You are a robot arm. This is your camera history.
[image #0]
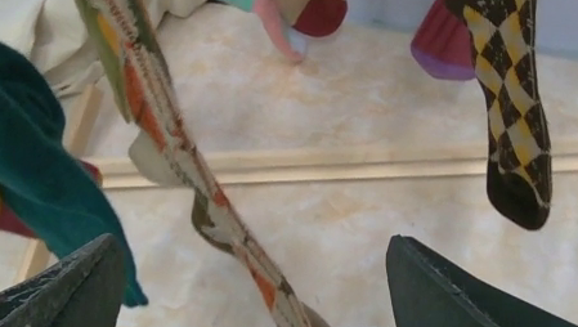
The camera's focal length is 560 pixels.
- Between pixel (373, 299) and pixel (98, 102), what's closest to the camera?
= pixel (373, 299)
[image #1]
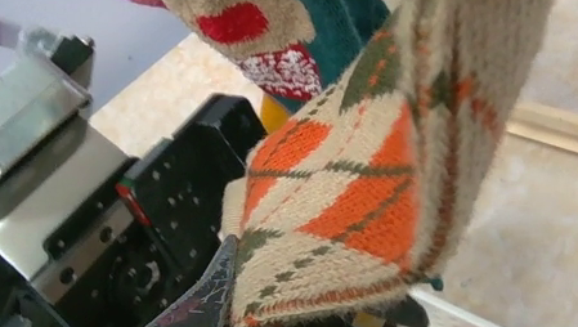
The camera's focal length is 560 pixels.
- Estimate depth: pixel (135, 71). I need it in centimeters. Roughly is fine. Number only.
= 82
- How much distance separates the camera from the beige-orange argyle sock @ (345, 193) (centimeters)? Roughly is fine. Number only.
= 10
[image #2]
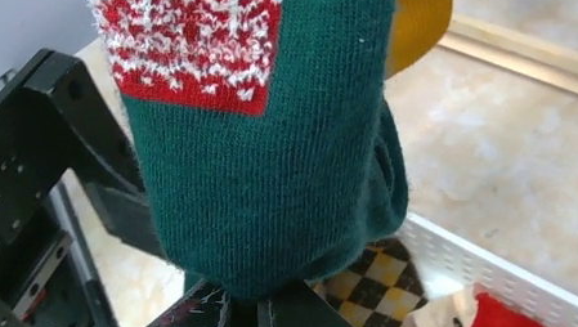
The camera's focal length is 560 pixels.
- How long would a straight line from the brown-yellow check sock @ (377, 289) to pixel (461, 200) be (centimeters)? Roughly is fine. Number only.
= 10
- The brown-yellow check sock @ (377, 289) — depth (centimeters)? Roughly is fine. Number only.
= 44
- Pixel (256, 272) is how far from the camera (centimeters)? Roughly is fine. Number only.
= 10
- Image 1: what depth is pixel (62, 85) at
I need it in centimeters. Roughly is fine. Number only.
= 17
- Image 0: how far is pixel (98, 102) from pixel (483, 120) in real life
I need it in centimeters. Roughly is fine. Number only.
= 44
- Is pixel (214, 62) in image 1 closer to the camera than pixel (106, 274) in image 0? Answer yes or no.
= no
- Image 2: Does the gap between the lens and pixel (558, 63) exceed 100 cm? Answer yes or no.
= no
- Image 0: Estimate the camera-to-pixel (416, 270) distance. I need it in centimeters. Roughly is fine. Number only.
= 12
